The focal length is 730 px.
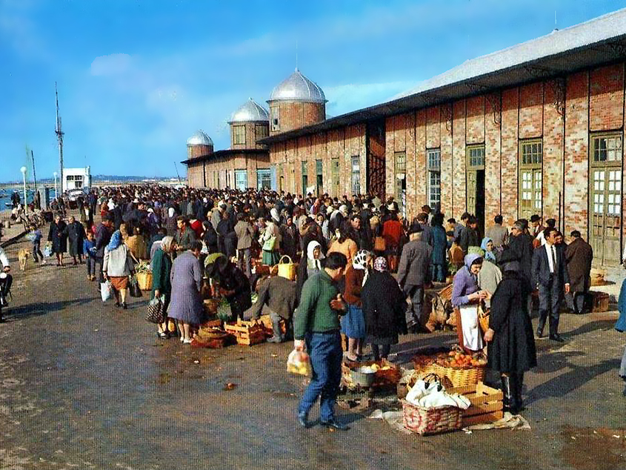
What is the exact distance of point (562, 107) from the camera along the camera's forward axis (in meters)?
19.0

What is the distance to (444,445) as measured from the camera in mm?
7057

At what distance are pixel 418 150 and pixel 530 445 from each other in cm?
2153

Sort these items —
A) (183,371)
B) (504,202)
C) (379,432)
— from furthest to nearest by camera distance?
(504,202), (183,371), (379,432)

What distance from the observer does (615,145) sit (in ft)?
56.7

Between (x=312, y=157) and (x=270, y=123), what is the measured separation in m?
20.8

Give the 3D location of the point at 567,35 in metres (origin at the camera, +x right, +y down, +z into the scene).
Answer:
(8.48, -6.65, 24.33)

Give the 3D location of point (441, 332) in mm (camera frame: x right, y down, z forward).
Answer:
(2175, 1653, 12376)

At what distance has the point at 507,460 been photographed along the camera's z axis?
262 inches

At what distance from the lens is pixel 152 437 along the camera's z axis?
7.34m

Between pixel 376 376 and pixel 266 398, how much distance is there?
134 centimetres

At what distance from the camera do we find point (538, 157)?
2024 centimetres

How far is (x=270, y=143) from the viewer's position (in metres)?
50.3

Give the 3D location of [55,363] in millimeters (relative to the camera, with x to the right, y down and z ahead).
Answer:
(-3739, 1864, 10515)

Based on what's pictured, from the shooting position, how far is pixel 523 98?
20768 millimetres

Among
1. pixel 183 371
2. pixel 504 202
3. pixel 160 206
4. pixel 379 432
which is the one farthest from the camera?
pixel 160 206

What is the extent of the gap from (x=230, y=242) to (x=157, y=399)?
8.86 m

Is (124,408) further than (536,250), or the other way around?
(536,250)

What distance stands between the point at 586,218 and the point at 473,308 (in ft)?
34.2

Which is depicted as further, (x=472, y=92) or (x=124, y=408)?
(x=472, y=92)

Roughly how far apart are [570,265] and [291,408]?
6976 millimetres

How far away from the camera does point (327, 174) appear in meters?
38.7

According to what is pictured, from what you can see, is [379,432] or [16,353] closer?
[379,432]
